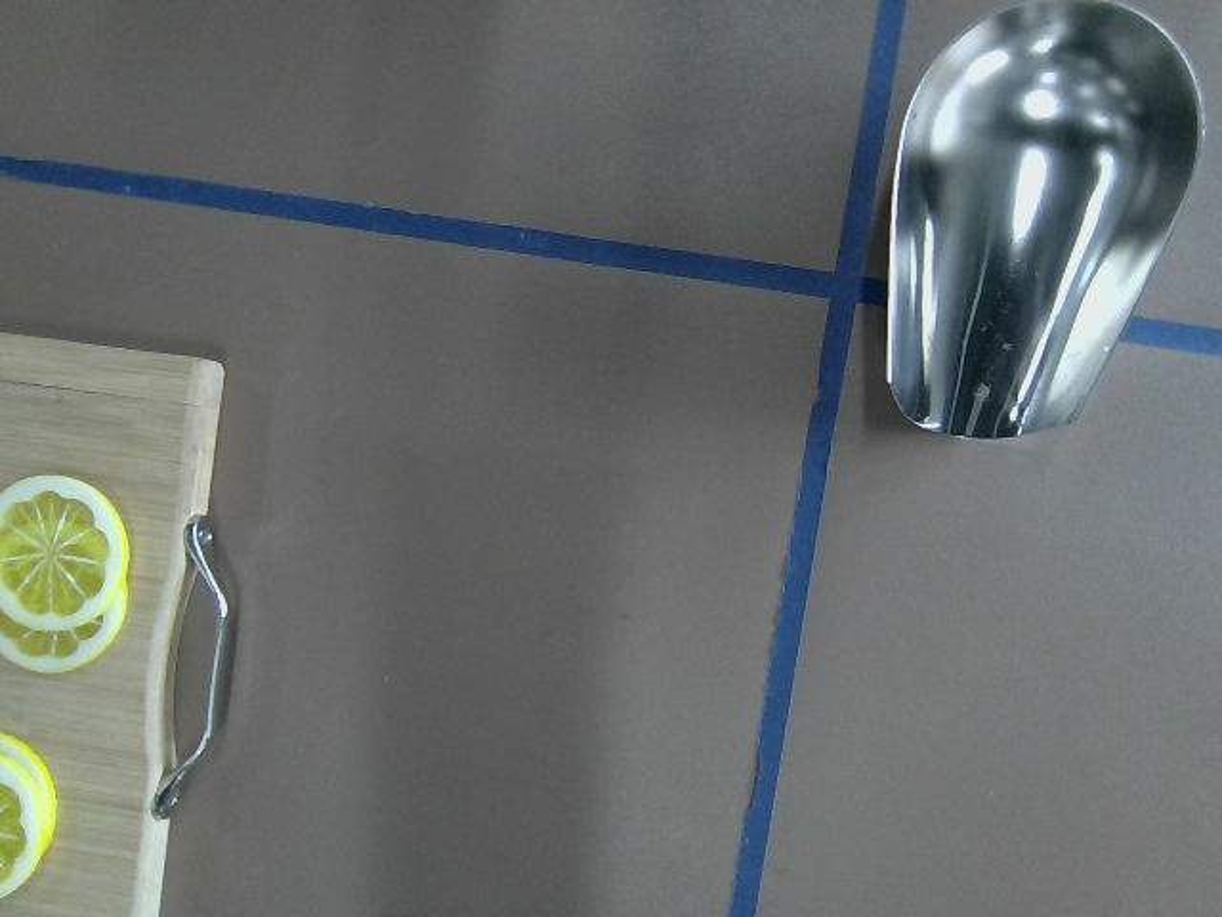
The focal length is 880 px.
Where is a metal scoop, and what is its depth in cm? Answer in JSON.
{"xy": [1051, 138], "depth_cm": 29.7}
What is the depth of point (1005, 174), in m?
0.301
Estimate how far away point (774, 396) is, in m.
0.339
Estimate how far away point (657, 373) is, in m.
0.342
